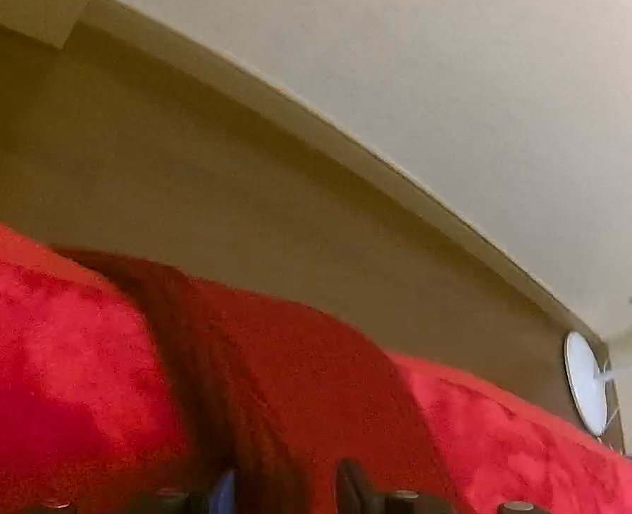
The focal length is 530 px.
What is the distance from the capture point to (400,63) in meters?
0.996

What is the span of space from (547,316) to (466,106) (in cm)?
98.6

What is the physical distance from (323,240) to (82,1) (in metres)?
0.654

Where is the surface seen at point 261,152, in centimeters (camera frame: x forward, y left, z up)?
(105.8, 11.0, 21.5)

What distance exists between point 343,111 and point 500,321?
79.2cm

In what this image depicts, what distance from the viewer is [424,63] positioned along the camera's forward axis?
992 mm

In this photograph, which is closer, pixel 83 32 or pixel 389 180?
pixel 83 32

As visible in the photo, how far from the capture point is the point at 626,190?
1.227 m

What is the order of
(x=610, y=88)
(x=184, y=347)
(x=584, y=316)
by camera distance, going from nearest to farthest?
(x=184, y=347) → (x=610, y=88) → (x=584, y=316)

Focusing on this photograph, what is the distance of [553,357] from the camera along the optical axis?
5.459 ft

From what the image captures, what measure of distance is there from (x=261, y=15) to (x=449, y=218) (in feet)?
2.385

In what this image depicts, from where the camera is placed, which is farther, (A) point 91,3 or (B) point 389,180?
(B) point 389,180

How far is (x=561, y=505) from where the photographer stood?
1.036ft

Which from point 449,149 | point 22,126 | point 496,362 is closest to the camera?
point 22,126

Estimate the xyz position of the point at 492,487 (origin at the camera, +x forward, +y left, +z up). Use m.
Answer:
(0.261, -0.100, -0.125)

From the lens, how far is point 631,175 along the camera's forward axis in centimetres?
118.2

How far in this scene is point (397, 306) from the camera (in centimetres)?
116.4

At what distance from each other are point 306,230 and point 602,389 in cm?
142.0

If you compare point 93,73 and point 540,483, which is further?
point 93,73

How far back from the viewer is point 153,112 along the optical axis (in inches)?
35.68

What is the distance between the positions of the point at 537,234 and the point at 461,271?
25.2 centimetres

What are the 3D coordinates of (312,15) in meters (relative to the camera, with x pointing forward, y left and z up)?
(0.910, 0.002, 0.454)

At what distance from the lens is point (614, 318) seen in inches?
68.55
